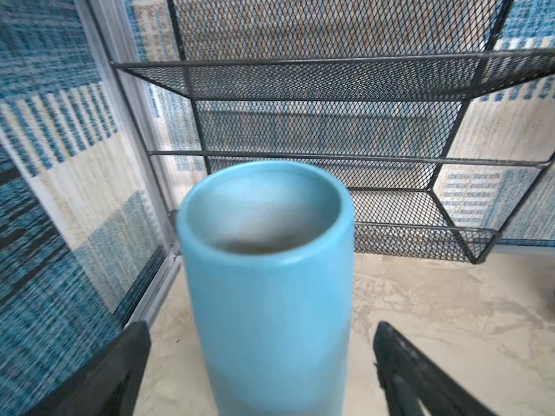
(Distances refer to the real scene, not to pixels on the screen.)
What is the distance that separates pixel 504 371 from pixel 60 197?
47.1cm

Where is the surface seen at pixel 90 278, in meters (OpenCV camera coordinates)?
(-0.228, 0.081, 0.268)

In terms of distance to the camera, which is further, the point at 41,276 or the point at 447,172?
the point at 447,172

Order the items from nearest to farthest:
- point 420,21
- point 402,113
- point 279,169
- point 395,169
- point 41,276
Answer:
point 279,169
point 41,276
point 420,21
point 402,113
point 395,169

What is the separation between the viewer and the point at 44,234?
21.3 centimetres

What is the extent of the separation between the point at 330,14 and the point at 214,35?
132 millimetres

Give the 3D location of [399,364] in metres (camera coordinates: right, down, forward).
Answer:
(0.041, 0.050, 0.085)

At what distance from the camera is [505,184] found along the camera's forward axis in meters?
0.35

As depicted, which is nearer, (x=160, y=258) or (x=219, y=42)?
(x=219, y=42)

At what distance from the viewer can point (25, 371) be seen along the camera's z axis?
0.20 meters

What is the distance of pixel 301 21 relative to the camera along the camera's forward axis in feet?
0.84

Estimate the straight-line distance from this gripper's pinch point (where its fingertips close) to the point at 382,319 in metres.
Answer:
0.24

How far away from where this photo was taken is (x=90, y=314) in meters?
0.27

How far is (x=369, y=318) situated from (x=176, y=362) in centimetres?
22.3

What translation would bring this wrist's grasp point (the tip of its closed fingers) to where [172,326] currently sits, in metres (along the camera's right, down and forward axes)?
(-0.121, 0.087, 0.185)

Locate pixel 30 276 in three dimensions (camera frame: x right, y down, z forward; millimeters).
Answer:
(-233, 60, 202)

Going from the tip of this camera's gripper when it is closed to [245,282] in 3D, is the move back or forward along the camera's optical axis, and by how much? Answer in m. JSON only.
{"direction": "back", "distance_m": 0.024}

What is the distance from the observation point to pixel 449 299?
1.006 ft

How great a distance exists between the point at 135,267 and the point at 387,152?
40.5 centimetres

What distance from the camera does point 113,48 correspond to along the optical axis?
253 millimetres

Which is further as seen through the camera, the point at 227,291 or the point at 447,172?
the point at 447,172

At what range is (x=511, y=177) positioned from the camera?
35.0 centimetres

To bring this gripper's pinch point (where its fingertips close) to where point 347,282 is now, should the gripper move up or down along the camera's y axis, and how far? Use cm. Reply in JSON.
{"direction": "up", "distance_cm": 2.1}

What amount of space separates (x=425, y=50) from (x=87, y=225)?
43.4cm

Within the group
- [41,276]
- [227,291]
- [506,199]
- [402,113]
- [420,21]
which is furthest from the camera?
[506,199]

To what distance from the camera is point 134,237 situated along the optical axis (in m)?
0.34

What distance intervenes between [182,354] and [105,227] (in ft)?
0.58
